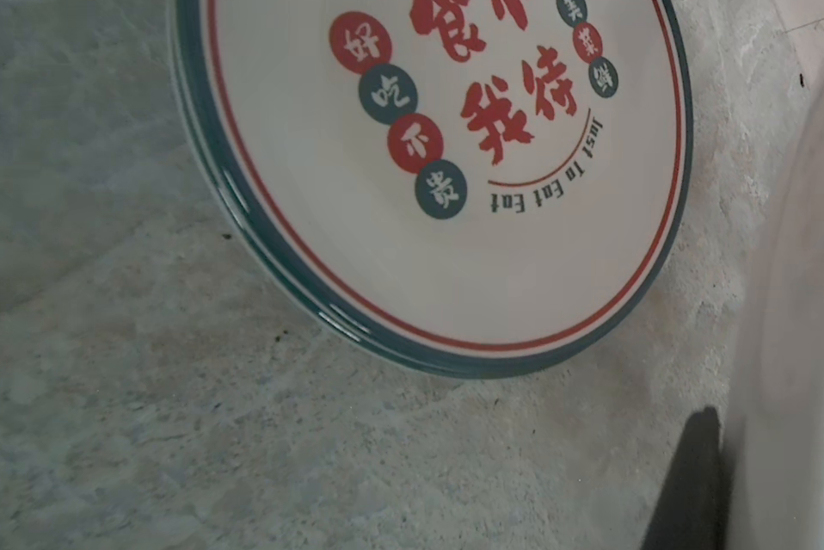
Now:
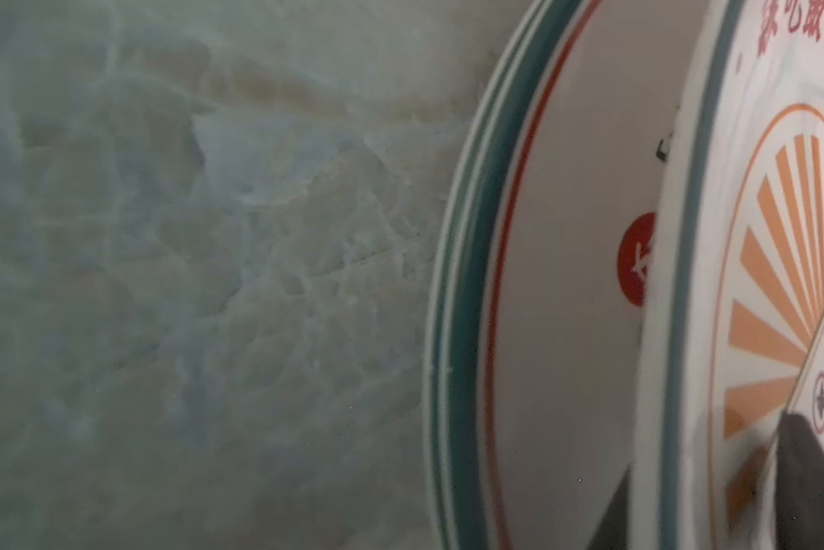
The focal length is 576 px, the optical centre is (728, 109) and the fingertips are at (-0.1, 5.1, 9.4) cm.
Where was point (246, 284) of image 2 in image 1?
[19, 52]
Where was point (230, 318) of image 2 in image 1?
[12, 72]
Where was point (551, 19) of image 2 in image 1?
out of view
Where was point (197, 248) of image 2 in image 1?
out of view
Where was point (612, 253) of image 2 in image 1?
[325, 38]
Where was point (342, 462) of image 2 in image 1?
[128, 173]
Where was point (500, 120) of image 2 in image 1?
out of view
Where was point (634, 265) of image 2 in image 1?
[346, 45]
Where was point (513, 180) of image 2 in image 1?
out of view
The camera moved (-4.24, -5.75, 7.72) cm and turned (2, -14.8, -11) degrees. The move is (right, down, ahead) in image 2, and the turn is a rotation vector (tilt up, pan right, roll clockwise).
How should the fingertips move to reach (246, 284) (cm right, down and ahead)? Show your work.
Same point in image 1: (19, 52)
Lens distortion: small
Without the rotation = (19, 52) rotated by (-2, 14.8, 11) degrees = (325, -10)
Disparity in y = -10 - 284 = -294 px
Pixels from centre = -10 - 109 = -119 px
Depth = (focal length × move down - pixels from centre × move ahead) / disparity = (576 × (-5.75) - (-119) × 7.72) / (-294) = (-3312 - (-918.68)) / (-294) = -2393.32 / (-294) = 8.1 cm
Right of the camera ≈ -6.8 cm
Down from the camera ≈ 2.3 cm
Offset = (right, down, depth) - fingertips = (-6.8, 2.3, 8.1) - (-0.1, 5.1, 9.4) = (-6.7, -2.8, -1.3) cm
Between the fingers? no
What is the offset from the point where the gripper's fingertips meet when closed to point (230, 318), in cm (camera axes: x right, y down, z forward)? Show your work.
Same point in image 1: (12, 72)
Lens distortion: small
Without the rotation = (12, 72) rotated by (-2, 14.8, 11) degrees = (318, 5)
Disparity in y = 5 - 318 = -313 px
Pixels from centre = 5 - 109 = -104 px
Depth = (focal length × move down - pixels from centre × move ahead) / disparity = (576 × (-5.75) - (-104) × 7.72) / (-313) = (-3312 - (-802.88)) / (-313) = -2509.12 / (-313) = 8.0 cm
Right of the camera ≈ -6.9 cm
Down from the camera ≈ 2.7 cm
Offset = (right, down, depth) - fingertips = (-6.9, 2.7, 8.0) - (-0.1, 5.1, 9.4) = (-6.8, -2.4, -1.4) cm
Between the fingers? no
